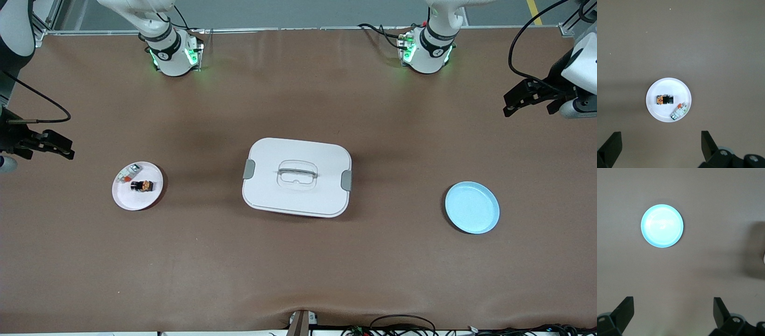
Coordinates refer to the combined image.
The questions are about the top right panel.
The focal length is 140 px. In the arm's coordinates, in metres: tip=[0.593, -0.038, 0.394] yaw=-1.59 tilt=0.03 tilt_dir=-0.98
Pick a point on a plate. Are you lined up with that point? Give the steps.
Plate: at (669, 87)
Spot straight below the gripper: (664, 89)
Gap right in the image ≈ 0.023 m
Gap up in the image ≈ 0.007 m
Image right, in the arm's axes = (cos(yaw), sin(yaw)) = (cos(-1.59), sin(-1.59)) = (-0.019, -1.000)
Image up, in the arm's axes = (-sin(yaw), cos(yaw)) = (1.000, -0.019)
Move = gap right * image right + gap up * image up = 0.023 * (-0.019, -1.000) + 0.007 * (1.000, -0.019) = (0.007, -0.023) m
New position = tip + move = (0.593, -0.038) + (0.007, -0.023) = (0.600, -0.061) m
Distance to move = sqrt(0.007^2 + (-0.023)^2) = 0.024 m
Lined up (within 0.02 m)? 0.024 >= 0.02, so no
